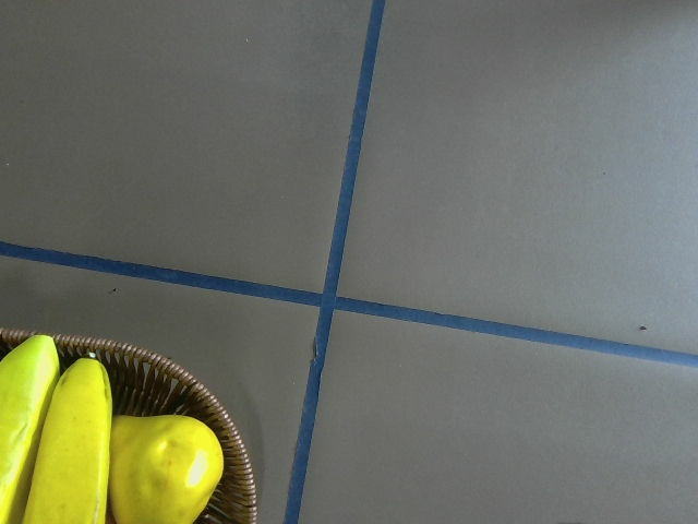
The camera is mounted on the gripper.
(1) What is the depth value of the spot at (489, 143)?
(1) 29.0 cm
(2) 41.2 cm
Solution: (2) 41.2 cm
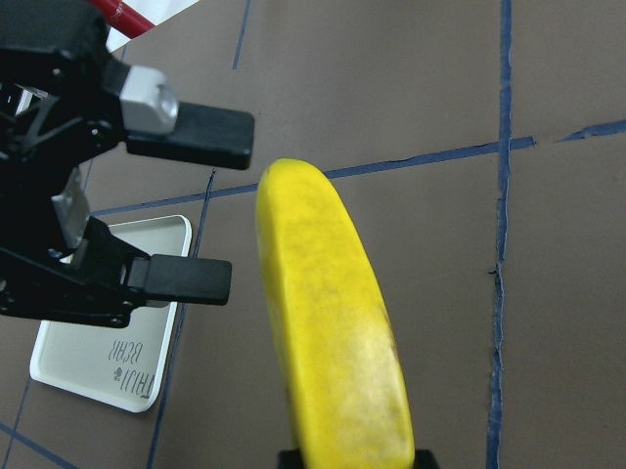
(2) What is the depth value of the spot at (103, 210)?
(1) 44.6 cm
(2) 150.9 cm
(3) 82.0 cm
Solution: (3) 82.0 cm
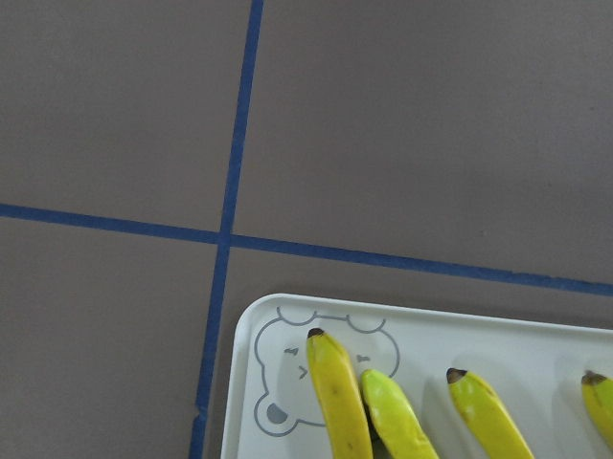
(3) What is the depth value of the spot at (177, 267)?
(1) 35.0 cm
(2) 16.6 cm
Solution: (1) 35.0 cm
